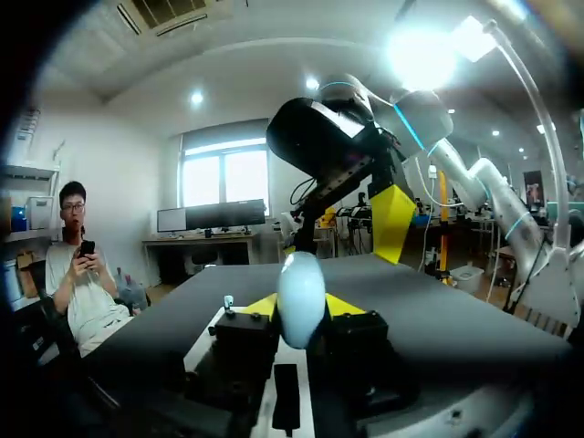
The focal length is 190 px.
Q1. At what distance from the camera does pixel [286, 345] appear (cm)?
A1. About 21.7 cm.

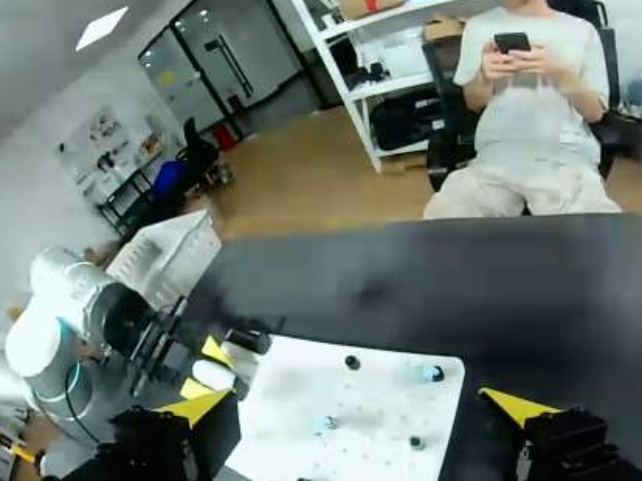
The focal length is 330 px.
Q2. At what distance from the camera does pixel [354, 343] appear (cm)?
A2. About 31.8 cm.

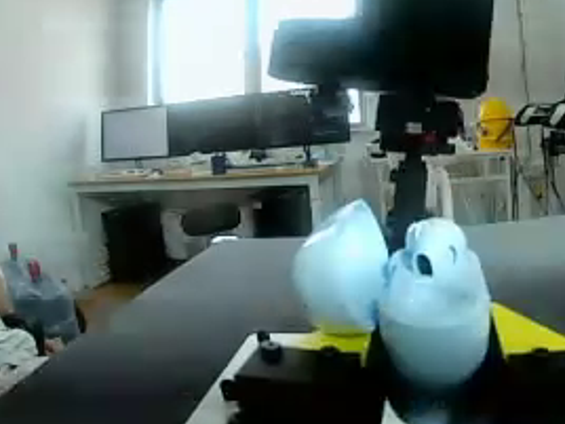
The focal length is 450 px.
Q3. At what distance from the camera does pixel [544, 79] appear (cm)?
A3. About 223.9 cm.

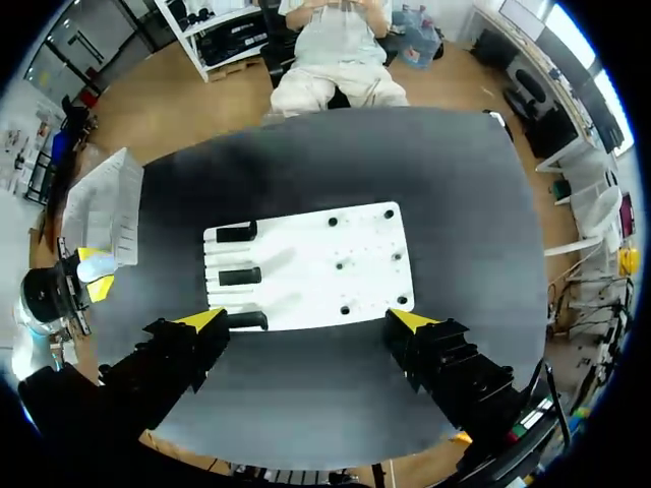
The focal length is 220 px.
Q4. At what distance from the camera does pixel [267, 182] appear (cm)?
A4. About 32.3 cm.

